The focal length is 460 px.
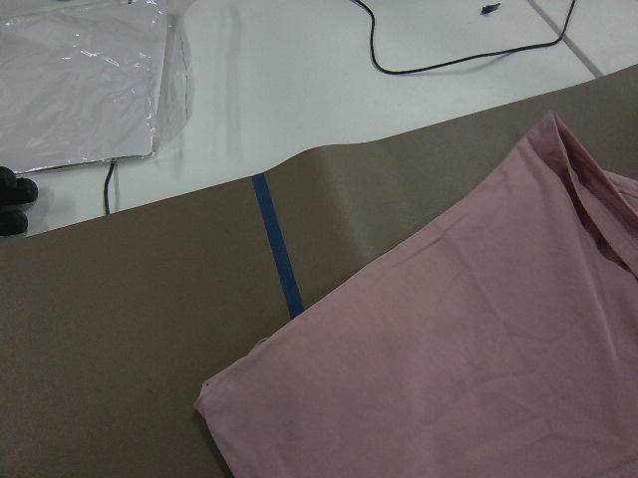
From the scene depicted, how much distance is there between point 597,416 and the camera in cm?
25.4

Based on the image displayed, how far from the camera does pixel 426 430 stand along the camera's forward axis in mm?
258

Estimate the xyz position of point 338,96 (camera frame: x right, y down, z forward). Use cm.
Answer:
(2.2, -17.3, 55.0)

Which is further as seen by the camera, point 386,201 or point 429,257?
point 386,201

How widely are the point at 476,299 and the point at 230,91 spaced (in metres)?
0.41

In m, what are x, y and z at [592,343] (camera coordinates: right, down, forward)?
(0.163, 0.060, 0.275)

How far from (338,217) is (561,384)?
0.571 ft

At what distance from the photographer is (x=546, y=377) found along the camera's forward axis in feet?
0.88

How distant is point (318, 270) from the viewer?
31.4 centimetres

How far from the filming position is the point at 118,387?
0.932ft

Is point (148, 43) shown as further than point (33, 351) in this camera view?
Yes

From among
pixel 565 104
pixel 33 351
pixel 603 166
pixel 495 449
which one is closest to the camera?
pixel 495 449

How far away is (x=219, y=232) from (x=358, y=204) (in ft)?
0.34

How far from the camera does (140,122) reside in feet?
1.79

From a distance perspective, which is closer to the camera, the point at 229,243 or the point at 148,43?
the point at 229,243

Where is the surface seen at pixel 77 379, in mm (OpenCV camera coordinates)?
(-151, 86, 289)

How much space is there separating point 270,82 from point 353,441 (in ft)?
1.46

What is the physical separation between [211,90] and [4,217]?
26.7 centimetres

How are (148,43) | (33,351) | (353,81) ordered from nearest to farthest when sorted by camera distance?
(33,351) → (353,81) → (148,43)

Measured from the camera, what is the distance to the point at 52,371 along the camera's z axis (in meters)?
0.29

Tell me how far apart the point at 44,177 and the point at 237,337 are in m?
0.36

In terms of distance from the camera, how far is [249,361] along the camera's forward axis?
283 mm

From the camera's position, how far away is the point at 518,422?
0.841 feet
